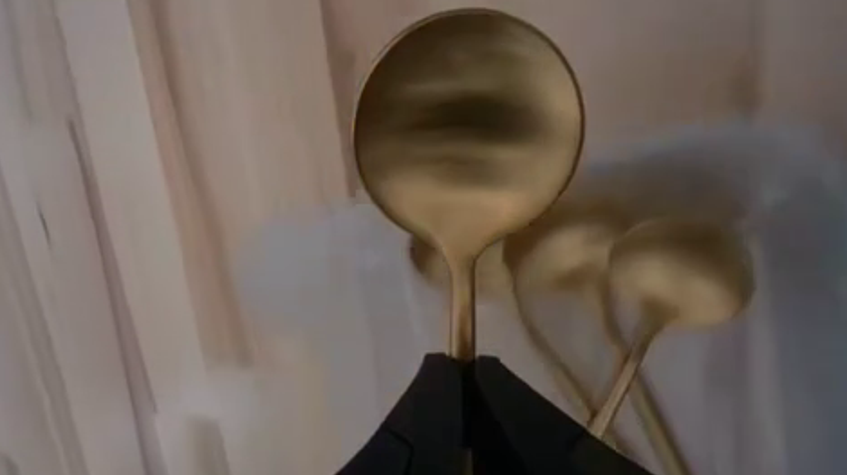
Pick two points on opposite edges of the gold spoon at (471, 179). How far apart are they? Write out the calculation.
True size ≈ 3.7 cm
Opposite edges: (354, 116), (536, 215)
Apparent size = √((536 − 354)² + (215 − 116)²) = 207 px
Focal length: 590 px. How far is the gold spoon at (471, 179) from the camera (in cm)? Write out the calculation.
Distance = focal length × true size ÷ apparent size = 590 × 3.7 ÷ 207 = 10.5 cm
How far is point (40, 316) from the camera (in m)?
0.324
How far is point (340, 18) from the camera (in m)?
0.214
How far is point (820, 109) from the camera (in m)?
0.169
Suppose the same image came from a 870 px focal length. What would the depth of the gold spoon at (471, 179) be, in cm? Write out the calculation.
Distance = focal length × true size ÷ apparent size = 870 × 3.7 ÷ 207 = 15.6 cm
